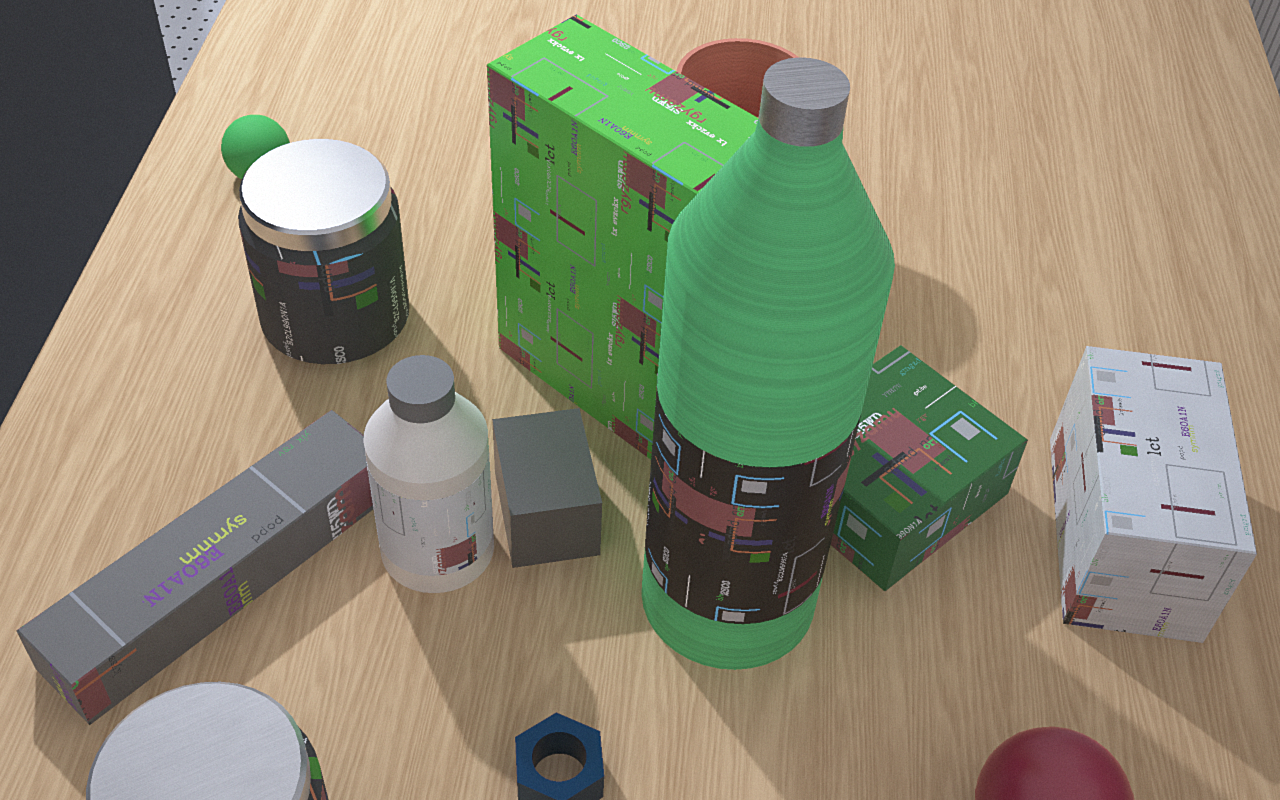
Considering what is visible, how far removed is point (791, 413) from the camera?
0.565m

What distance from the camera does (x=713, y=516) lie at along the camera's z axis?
0.619 meters

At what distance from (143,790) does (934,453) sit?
0.410m

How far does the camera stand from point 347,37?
3.413 feet

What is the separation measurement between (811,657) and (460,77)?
1.673 ft

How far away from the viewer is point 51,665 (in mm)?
650

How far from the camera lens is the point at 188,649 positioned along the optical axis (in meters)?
0.696

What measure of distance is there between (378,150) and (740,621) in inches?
17.63

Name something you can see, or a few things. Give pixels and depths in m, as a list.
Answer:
- bottle (762, 378): 0.550 m
- box (201, 568): 0.687 m

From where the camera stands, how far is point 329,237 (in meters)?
0.755

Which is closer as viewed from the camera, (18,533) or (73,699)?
(73,699)

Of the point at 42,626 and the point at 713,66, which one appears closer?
the point at 42,626

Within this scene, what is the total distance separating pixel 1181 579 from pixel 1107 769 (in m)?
0.125

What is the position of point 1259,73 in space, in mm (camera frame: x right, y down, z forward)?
(452, -238, 1059)

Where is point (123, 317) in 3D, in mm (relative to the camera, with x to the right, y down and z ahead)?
(-301, -48, 845)

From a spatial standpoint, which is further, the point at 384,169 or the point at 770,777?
the point at 384,169

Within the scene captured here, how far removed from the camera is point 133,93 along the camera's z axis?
1.580 metres

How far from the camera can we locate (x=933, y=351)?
85.4 cm
